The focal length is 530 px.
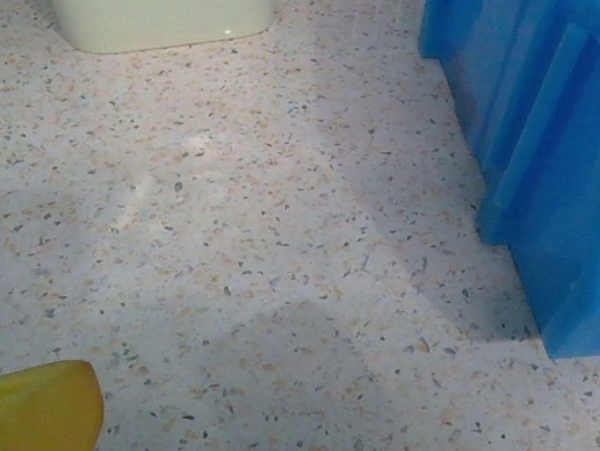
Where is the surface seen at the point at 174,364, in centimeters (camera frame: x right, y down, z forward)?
(-4.1, 4.5, 18.0)

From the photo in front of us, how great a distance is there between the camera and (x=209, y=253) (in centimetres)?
20.9

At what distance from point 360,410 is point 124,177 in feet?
0.455

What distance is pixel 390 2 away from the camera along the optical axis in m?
0.342

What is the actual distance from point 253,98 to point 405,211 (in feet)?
0.335

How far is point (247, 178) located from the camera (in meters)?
0.235

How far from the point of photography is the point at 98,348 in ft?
0.603

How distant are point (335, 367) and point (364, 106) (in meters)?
0.143

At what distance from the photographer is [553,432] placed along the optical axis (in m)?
0.166

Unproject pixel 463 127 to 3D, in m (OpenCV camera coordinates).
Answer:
(0.082, -0.049, 0.257)

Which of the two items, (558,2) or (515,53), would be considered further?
(515,53)

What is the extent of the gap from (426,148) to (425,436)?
0.136 m

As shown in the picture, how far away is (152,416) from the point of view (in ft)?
0.558

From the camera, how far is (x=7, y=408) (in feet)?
0.257

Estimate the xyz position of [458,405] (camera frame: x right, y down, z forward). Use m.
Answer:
(0.052, 0.059, 0.172)

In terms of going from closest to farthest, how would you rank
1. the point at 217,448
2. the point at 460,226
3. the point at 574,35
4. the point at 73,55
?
the point at 574,35 < the point at 217,448 < the point at 460,226 < the point at 73,55

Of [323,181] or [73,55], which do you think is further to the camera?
[73,55]

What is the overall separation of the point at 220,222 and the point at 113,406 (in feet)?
0.258

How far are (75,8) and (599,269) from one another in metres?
0.265

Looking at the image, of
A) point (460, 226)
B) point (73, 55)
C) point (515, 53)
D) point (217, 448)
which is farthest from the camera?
point (73, 55)

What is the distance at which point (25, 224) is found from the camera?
0.216m

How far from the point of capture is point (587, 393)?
17.5cm
